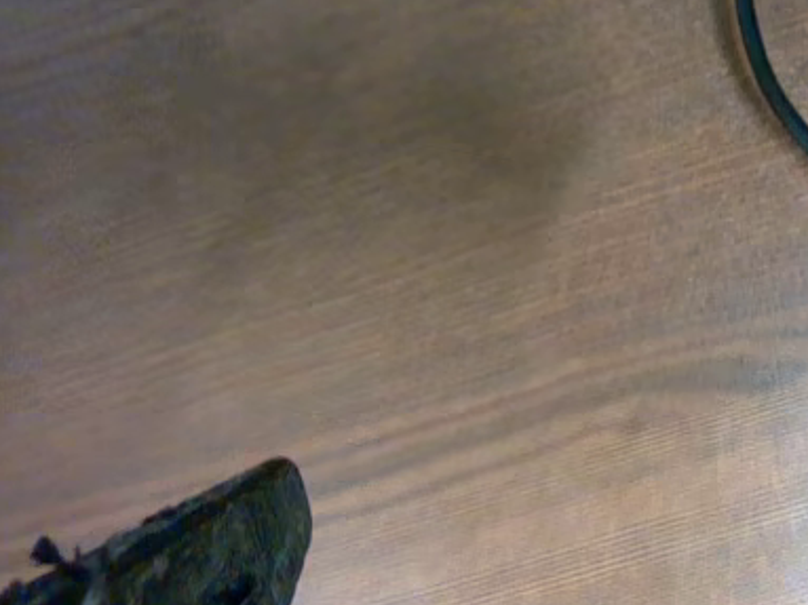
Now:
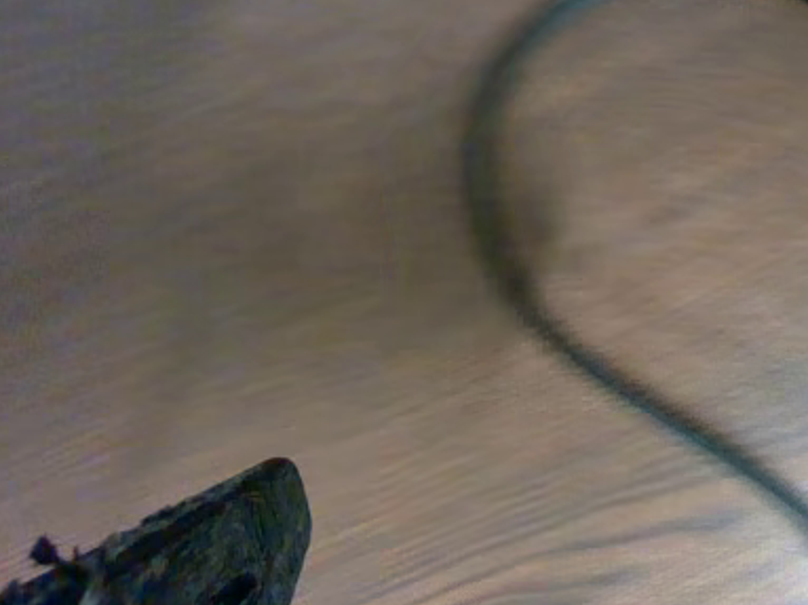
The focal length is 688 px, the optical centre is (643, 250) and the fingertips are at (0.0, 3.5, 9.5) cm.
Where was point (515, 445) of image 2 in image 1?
[742, 233]
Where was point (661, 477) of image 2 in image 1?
out of view
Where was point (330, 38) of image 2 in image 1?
out of view
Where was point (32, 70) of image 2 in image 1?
out of view
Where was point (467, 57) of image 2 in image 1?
out of view
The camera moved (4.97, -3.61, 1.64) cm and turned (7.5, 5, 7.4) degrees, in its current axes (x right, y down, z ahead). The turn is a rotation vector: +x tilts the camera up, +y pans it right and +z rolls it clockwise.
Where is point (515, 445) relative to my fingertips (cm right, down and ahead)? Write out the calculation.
In image 1: (742, 233)
Lens distortion: small
With the camera's turn undone = (742, 233) rotated by (-7.5, -5, -7.4) degrees = (685, 314)
Shift in x = 685 - 515 = 170 px
Pixels from centre = 685 - 643 = 42 px
Depth = (focal length * move right - pixels from centre * move ahead) / shift = (688 * 4.97 - 42 * 1.64) / 170 = (3419.36 - 68.88) / 170 = 3350.48 / 170 = 19.7 cm
Right of the camera = (x - centre x) * depth / focal length = (515 - 643) * 19.7 / 688 = -3.7 cm
Down from the camera = (y - centre y) * depth / focal length = (445 - 250) * 19.7 / 688 = 5.6 cm
Offset = (right, down, depth) - fingertips = (-3.7, 5.6, 19.7) - (0.0, 3.5, 9.5) = (-3.7, 2.1, 10.2) cm
Between the fingers? no
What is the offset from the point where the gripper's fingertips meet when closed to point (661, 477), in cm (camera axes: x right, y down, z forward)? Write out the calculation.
In image 1: out of view, so can't triangulate
Depth by eye ≈ 19.9 cm
Right of the camera = (x - centre x) * depth / focal length = (661 - 643) * 19.9 / 688 = 0.5 cm
Down from the camera = (y - centre y) * depth / focal length = (477 - 250) * 19.9 / 688 = 6.6 cm
Offset = (right, down, depth) - fingertips = (0.5, 6.6, 19.9) - (0.0, 3.5, 9.5) = (0.5, 3.1, 10.4) cm
Between the fingers? no
